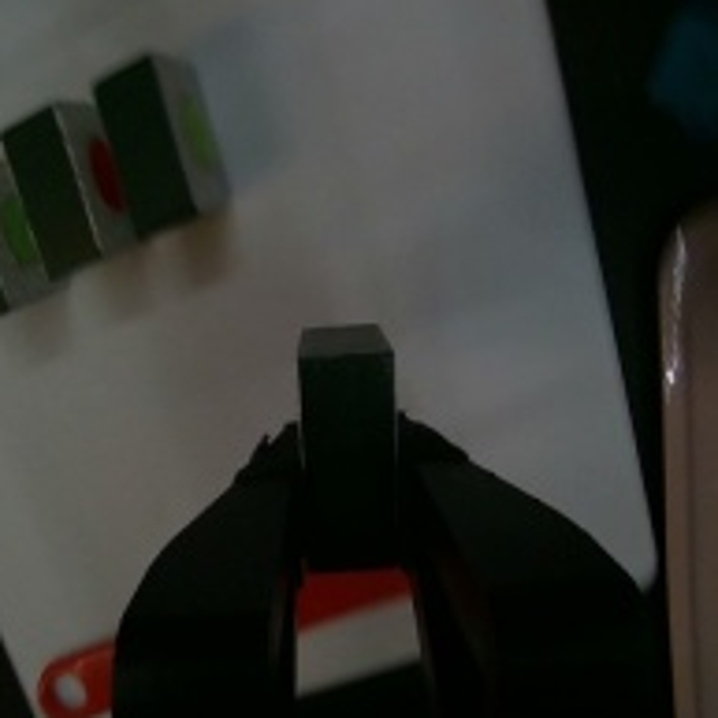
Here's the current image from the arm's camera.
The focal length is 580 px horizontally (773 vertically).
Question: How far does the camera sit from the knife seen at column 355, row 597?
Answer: About 0.252 meters.

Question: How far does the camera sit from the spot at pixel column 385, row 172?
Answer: About 0.218 meters.

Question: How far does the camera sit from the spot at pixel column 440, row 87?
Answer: About 0.211 meters.

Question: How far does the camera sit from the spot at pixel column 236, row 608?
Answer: About 0.073 meters.

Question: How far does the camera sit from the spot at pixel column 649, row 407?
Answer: About 0.222 meters.

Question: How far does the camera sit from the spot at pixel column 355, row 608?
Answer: About 0.253 meters.

